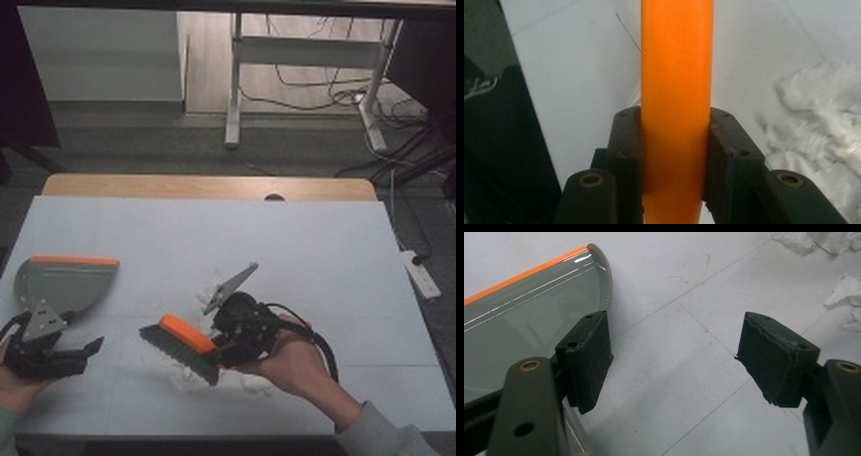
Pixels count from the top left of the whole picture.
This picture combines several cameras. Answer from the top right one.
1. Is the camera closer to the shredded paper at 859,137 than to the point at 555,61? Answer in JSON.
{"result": true}
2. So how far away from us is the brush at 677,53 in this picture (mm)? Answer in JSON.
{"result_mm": 88}
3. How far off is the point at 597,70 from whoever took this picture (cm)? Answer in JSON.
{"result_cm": 22.5}
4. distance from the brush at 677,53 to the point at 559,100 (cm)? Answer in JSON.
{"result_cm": 15.9}
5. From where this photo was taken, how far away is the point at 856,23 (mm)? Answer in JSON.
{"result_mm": 209}
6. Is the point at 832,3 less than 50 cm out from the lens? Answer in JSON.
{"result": true}
